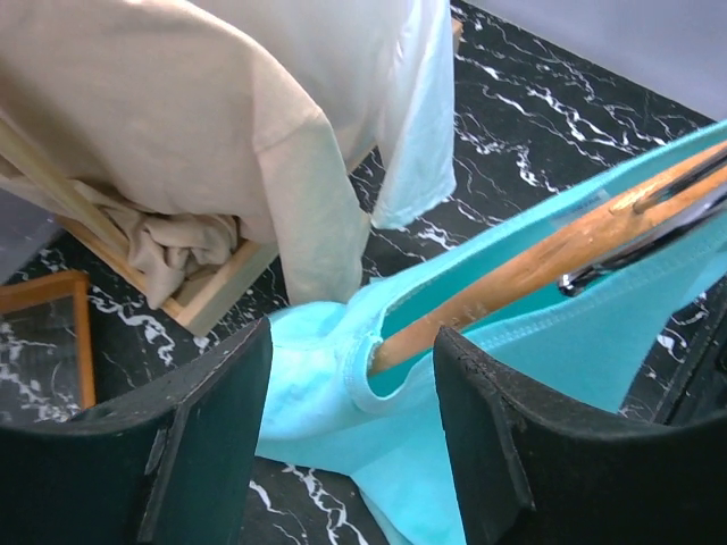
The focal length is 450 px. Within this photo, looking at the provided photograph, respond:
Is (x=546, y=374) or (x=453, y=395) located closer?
(x=453, y=395)

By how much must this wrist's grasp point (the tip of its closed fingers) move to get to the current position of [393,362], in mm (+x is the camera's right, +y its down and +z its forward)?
(17, 16, 28)

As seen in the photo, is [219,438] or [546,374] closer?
[219,438]

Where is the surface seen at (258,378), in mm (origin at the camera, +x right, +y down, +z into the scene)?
(-28, 30, 130)

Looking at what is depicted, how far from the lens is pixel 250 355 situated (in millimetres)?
122

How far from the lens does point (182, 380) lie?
0.092 meters

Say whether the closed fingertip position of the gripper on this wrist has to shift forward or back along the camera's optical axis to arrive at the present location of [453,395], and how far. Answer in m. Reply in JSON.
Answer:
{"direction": "back", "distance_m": 0.035}

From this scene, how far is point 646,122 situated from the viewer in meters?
0.627

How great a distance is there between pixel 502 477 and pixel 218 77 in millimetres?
219

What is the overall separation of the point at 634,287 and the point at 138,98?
0.274 m

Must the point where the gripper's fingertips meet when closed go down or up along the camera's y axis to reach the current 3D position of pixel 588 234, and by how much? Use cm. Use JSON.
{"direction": "up", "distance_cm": 3.0}

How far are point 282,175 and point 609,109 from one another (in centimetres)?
59.2

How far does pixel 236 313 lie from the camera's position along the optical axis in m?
0.531

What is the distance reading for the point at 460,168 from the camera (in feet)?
1.979

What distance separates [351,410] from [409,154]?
0.670ft

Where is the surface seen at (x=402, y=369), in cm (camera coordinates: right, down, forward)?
(2.0, 4.0, 18.8)

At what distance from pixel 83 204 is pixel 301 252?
0.215 meters

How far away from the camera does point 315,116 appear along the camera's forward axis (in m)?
0.226

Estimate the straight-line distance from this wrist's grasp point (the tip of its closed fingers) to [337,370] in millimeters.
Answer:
48

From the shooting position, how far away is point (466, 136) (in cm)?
62.4

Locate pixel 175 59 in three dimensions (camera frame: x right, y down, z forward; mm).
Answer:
(-89, -107, 218)

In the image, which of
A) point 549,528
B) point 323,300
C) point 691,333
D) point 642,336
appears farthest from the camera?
point 691,333

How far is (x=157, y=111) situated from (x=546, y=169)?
509mm

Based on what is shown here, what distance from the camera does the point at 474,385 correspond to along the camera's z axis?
0.095m

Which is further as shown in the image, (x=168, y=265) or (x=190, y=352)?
(x=190, y=352)

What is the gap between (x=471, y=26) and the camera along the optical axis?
710mm

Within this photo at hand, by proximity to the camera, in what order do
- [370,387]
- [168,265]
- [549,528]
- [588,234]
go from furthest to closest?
1. [168,265]
2. [370,387]
3. [588,234]
4. [549,528]
